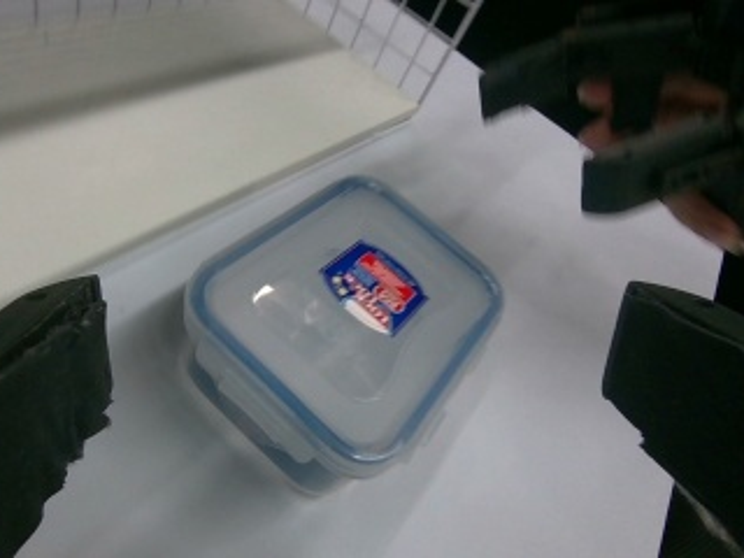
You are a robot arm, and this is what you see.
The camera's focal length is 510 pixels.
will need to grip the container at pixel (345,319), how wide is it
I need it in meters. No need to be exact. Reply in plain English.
Maybe 0.09 m.
